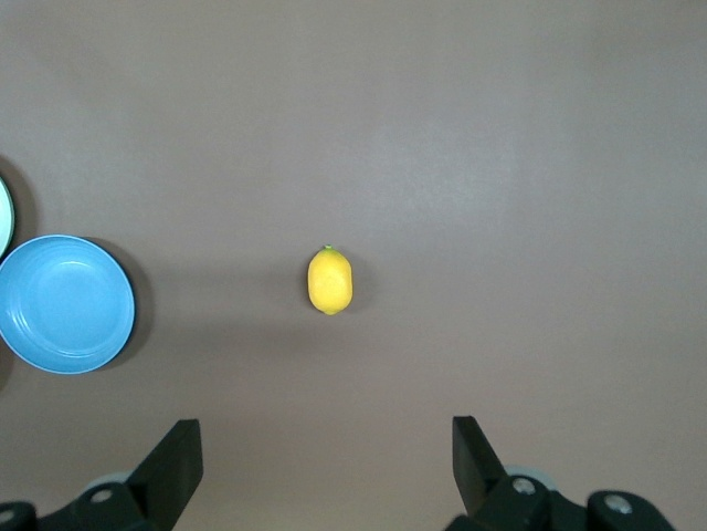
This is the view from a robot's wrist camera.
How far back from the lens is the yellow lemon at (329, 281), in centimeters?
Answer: 54 cm.
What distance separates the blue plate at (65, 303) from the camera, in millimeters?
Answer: 602 mm.
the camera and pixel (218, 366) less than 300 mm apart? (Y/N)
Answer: N.
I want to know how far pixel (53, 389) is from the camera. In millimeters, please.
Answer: 628 mm.
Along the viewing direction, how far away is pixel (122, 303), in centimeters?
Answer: 60 cm.
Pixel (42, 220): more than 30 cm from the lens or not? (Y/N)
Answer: Y.
